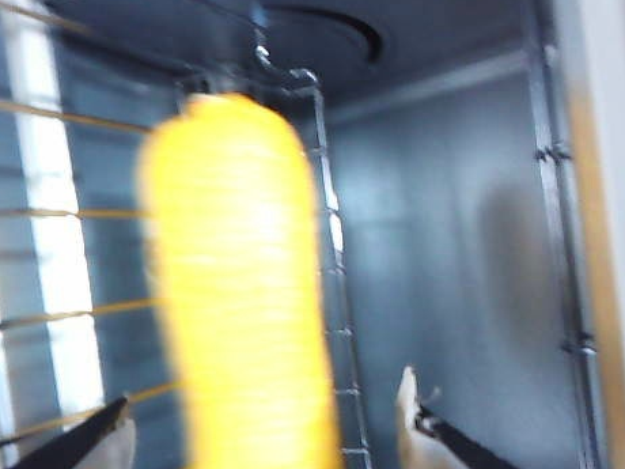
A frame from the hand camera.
if the hand moves 3.2 cm straight ahead, does it still fall short of the glossy yellow-orange corn cob at (x=239, y=340)
no
Calculate the end-effector-frame translation, excluding approach, that aligns the gripper with the glossy yellow-orange corn cob at (x=239, y=340). (in centimeters) Answer in a sentence.
Move 0.7 cm left and 1.2 cm up.
